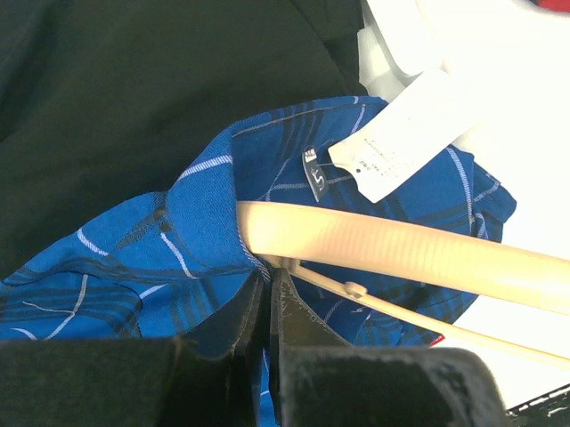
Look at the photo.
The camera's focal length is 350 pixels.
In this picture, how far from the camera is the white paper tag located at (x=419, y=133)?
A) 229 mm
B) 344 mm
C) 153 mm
A)
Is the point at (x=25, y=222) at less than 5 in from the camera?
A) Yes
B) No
B)
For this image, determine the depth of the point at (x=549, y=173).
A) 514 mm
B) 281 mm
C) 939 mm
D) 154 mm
B)
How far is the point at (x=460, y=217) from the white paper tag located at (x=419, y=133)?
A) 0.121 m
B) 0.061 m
B)
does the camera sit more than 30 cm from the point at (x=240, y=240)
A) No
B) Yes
A)
